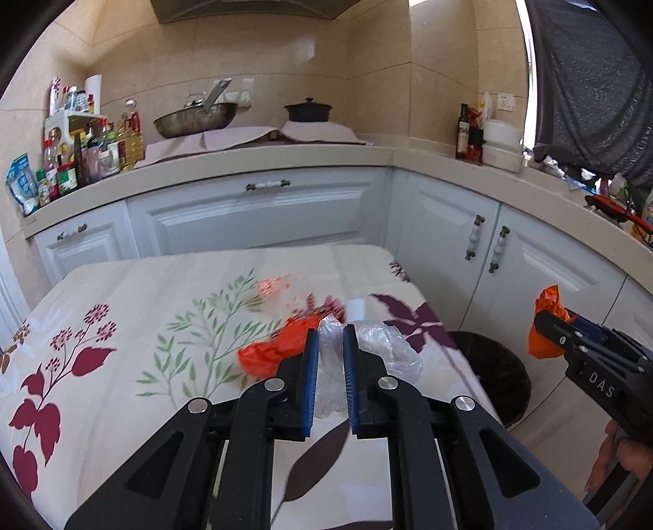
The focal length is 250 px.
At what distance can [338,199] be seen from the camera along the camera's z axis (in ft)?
2.468

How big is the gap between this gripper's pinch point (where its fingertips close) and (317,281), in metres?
0.244

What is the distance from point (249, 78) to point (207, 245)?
0.772m

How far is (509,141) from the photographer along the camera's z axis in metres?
0.674

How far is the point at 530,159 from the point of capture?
27.99 inches

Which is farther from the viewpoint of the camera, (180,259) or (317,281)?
(180,259)

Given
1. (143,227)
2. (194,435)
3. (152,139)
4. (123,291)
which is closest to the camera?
(194,435)

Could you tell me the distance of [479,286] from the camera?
57.4 centimetres

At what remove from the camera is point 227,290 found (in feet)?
1.136

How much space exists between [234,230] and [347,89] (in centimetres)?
99.9

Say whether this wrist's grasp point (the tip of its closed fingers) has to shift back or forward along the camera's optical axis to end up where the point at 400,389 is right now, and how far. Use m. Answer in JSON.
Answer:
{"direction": "back", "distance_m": 0.058}

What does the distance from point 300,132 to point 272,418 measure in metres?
0.824

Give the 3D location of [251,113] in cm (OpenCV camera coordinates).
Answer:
(-36.5, -74.8, 95.4)

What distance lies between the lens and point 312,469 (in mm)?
147

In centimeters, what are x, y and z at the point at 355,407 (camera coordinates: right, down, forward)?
(0.8, 4.1, 6.9)

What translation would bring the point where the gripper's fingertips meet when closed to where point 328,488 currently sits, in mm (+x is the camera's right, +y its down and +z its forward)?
(-1, 124, 3)

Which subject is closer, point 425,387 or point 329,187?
point 425,387

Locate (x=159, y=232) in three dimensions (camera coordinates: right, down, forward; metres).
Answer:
(-0.462, -0.111, 0.561)

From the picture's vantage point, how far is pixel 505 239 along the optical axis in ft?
1.558

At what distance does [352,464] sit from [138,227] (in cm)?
70.4

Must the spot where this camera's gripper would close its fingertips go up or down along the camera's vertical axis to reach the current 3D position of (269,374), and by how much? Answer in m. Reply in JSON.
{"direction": "down", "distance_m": 0.052}

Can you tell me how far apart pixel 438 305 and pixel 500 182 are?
1.405ft

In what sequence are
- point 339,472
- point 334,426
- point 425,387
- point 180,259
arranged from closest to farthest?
point 339,472 < point 334,426 < point 425,387 < point 180,259

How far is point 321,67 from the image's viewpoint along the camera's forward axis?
94.9 centimetres

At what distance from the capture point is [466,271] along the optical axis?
60.7cm

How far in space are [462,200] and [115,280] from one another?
81.3 cm

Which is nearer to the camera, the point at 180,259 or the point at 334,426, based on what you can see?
the point at 334,426
